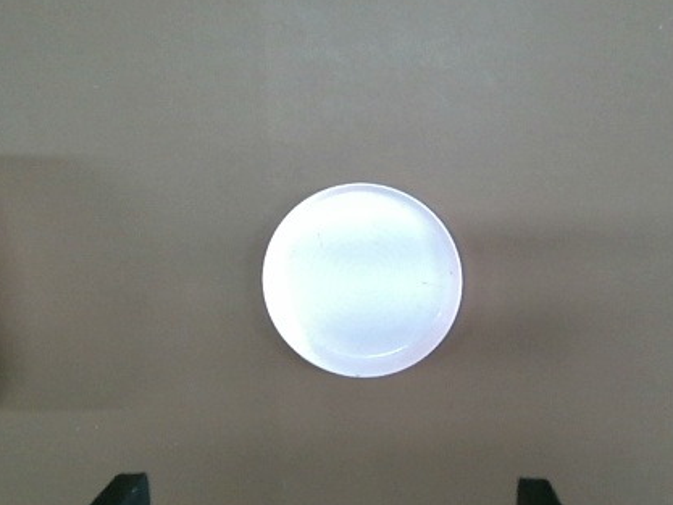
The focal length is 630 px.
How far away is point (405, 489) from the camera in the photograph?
2.072 ft

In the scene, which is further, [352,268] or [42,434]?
[42,434]

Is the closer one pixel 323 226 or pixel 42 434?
pixel 323 226

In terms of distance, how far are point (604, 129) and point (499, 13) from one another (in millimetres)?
139

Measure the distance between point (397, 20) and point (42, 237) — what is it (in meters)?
0.394

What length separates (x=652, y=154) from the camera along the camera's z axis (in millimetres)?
543

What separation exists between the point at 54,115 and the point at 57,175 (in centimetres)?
5.5

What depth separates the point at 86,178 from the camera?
60.7 cm

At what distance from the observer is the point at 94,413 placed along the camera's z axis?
655 mm

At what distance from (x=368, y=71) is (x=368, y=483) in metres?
0.405

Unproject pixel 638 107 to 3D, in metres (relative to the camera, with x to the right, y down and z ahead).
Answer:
(0.268, -0.129, 0.537)

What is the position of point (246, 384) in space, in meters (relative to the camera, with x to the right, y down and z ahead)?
(-0.089, 0.132, 0.629)

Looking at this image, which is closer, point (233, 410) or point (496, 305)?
point (496, 305)

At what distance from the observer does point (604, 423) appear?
1.951 feet

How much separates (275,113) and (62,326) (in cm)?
30.3

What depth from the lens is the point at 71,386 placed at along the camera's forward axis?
65.1 cm

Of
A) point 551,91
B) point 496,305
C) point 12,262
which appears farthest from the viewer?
point 12,262

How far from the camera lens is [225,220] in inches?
23.61

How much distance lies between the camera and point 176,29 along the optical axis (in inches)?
22.50

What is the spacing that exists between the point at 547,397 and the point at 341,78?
0.362 m

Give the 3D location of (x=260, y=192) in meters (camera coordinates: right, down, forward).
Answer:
(-0.070, -0.055, 0.591)

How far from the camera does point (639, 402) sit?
23.10 inches

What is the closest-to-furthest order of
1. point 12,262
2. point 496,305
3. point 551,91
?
point 551,91
point 496,305
point 12,262
